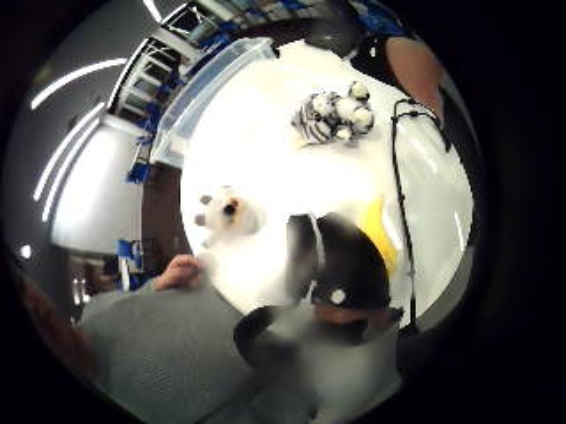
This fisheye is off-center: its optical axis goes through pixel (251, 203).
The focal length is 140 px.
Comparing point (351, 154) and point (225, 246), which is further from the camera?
point (225, 246)

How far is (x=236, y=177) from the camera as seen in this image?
1.189 ft

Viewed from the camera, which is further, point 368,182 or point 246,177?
point 246,177

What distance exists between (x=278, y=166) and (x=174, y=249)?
2.358 metres

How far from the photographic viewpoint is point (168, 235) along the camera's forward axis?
2203 millimetres

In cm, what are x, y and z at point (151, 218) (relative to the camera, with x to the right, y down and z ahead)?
(-248.4, 38.5, 291.7)

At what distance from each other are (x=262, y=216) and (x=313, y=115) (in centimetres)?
22.0

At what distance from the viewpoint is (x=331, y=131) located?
7.93 inches

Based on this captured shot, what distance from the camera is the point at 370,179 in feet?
0.585

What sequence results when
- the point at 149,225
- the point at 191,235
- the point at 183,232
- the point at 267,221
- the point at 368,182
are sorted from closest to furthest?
the point at 368,182 → the point at 267,221 → the point at 191,235 → the point at 183,232 → the point at 149,225

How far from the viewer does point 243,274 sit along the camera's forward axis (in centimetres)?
28.6

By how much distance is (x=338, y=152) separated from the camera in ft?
0.723

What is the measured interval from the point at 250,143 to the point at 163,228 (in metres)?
2.735

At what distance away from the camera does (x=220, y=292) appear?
311 millimetres

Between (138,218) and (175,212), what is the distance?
8.577 ft

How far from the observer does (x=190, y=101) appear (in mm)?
430

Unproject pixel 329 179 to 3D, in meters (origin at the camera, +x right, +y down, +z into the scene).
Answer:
(0.141, -0.042, 0.223)

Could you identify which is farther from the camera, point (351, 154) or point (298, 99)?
point (298, 99)

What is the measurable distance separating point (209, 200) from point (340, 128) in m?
0.305

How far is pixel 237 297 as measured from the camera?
10.94 inches

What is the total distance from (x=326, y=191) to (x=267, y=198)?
0.120m

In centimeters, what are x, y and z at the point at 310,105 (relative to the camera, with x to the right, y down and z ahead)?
(10.5, -17.4, 19.7)

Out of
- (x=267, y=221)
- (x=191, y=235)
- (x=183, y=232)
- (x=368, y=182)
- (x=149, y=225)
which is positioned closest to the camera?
(x=368, y=182)
